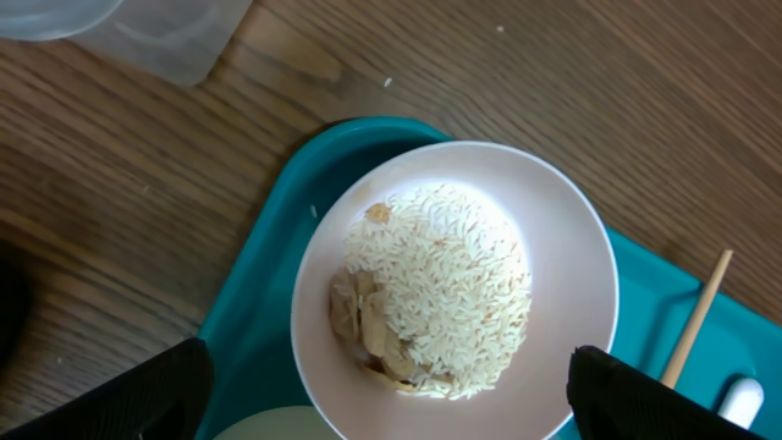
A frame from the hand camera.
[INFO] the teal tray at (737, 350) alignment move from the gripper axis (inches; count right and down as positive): [+7.5, +3.4]
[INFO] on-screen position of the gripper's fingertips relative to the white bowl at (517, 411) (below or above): above
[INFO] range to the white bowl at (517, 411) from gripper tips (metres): 0.092
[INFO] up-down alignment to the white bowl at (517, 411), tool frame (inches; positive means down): +2.6
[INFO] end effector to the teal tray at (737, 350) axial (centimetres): 9.3
